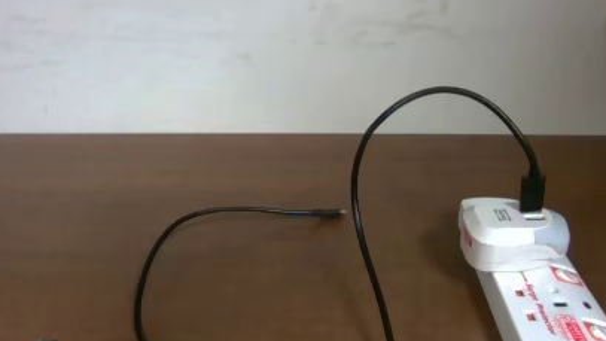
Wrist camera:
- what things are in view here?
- black cable, white adapter, power strip, brown tabletop, pale wall
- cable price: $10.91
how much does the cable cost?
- the cable costs $10.91.
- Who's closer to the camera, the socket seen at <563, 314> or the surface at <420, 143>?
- the socket seen at <563, 314>
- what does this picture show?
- it shows a black charging cable plugged into a white adapter on a power strip, on a dark brown surface.
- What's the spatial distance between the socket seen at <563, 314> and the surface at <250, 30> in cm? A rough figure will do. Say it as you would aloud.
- forty-four centimetres
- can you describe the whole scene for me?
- a black cable is plugged into a white adapter on a white power strip at the right, and it arcs up and drops out of the bottom of the frame. a cable end with a small metal connector lies loose on the dark brown surface. behind it all is a plain pale wall with a few faint marks.
